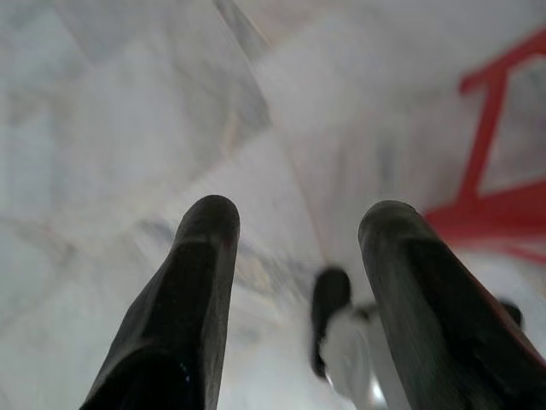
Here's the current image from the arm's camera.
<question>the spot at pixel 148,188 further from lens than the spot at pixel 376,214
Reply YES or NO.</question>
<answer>YES</answer>
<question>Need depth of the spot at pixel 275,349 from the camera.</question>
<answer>about 61.3cm</answer>
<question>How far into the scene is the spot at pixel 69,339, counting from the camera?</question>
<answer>about 64.8cm</answer>
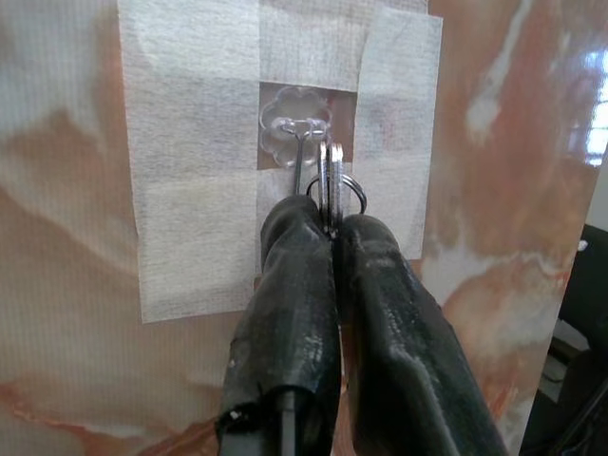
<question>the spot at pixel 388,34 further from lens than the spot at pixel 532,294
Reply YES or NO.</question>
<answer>NO</answer>
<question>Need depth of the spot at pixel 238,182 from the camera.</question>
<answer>about 10.9cm</answer>
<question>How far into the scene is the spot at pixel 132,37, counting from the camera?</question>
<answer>about 8.9cm</answer>
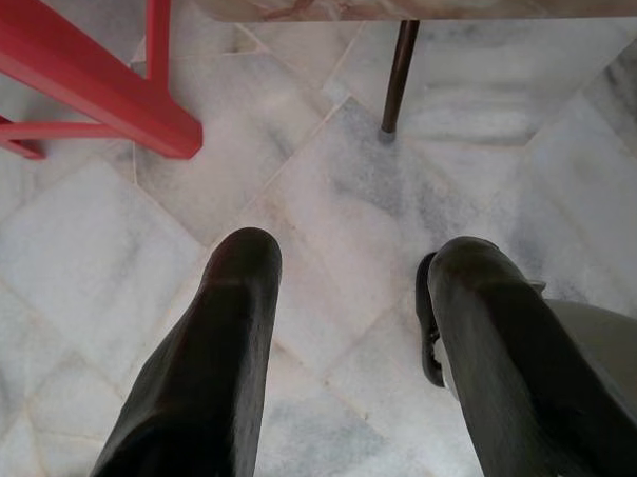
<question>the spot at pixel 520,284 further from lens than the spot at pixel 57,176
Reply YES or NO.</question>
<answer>NO</answer>
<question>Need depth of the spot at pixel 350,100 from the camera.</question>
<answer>about 64.9cm</answer>
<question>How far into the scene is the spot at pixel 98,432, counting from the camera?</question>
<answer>about 69.8cm</answer>
